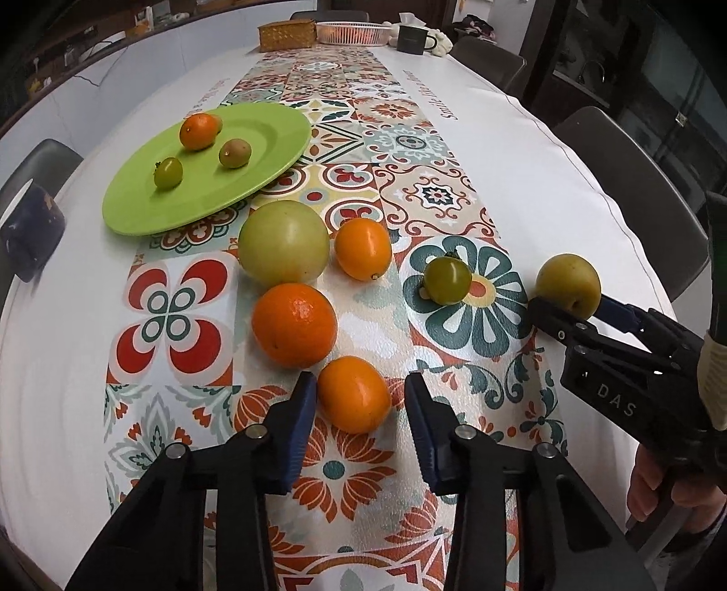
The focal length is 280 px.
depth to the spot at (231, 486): 2in.
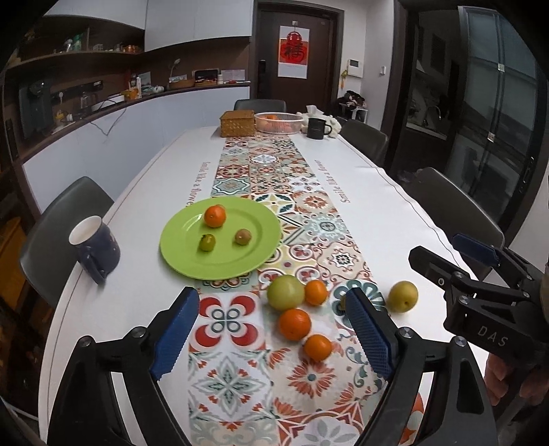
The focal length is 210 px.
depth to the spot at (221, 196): 19in.
